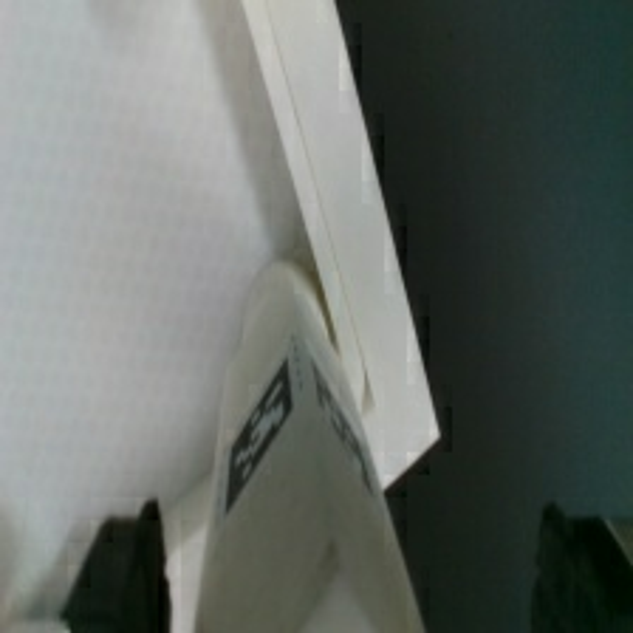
Q1. Work out how far the surface at (422, 430) is from the camera's viewpoint.
A1. 0.175 metres

Q2. Estimate the camera's range to the surface at (7, 241).
A2. 0.170 metres

Q3. The surface at (43, 230) or the surface at (487, 284): which one is nearer the camera?
A3. the surface at (43, 230)

Q4. Find the difference in distance from the camera, the surface at (43, 365) versus the surface at (292, 592).
A4. 0.117 metres

Q5. How far away from the viewer does the surface at (105, 385) sit?
A5. 0.183 metres

